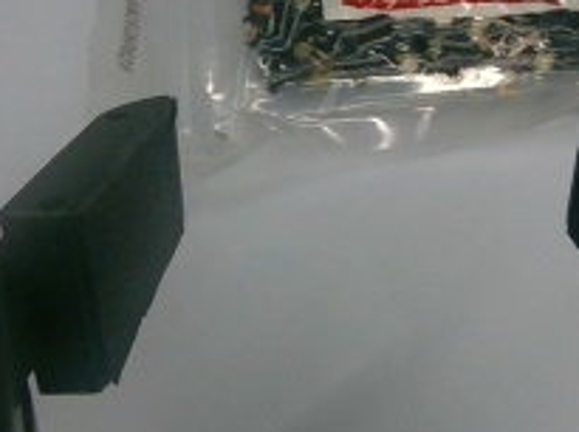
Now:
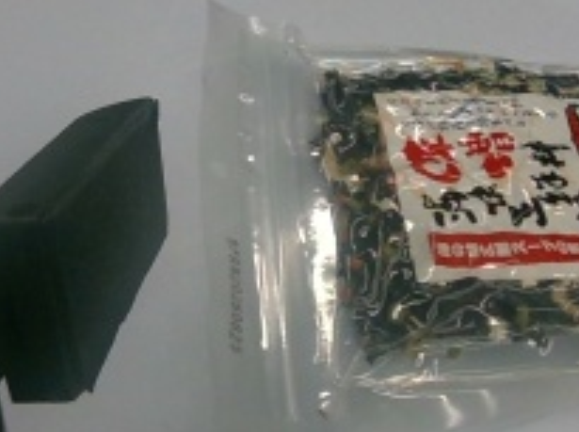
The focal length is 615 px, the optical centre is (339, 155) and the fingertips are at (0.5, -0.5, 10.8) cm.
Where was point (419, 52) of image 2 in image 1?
out of view
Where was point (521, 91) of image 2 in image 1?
out of view
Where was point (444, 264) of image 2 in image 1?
[354, 5]
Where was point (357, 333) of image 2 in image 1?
[260, 68]
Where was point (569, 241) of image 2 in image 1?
out of view
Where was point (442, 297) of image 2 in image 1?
[349, 33]
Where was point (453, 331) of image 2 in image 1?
[360, 63]
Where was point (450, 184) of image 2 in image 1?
out of view
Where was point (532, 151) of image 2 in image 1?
out of view
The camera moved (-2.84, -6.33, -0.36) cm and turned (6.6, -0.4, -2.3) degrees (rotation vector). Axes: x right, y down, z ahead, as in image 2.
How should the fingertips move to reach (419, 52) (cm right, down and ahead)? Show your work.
Match in image 1: out of view, so can't triangulate
Depth ≈ 29.7 cm
Right of the camera = (x - centre x) * depth / focal length = (419 - 339) * 29.7 / 615 = 3.9 cm
Down from the camera = (y - centre y) * depth / focal length = (52 - 155) * 29.7 / 615 = -5.0 cm
Offset = (right, down, depth) - fingertips = (3.9, -5.0, 29.7) - (0.5, -0.5, 10.8) = (3.4, -4.5, 18.9) cm
Between the fingers? no
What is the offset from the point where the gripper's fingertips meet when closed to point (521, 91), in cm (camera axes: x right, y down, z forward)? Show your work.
Match in image 1: out of view, so can't triangulate
Depth ≈ 28.4 cm
Right of the camera = (x - centre x) * depth / focal length = (521 - 339) * 28.4 / 615 = 8.4 cm
Down from the camera = (y - centre y) * depth / focal length = (91 - 155) * 28.4 / 615 = -3.0 cm
Offset = (right, down, depth) - fingertips = (8.4, -3.0, 28.4) - (0.5, -0.5, 10.8) = (7.9, -2.5, 17.6) cm
Between the fingers? no
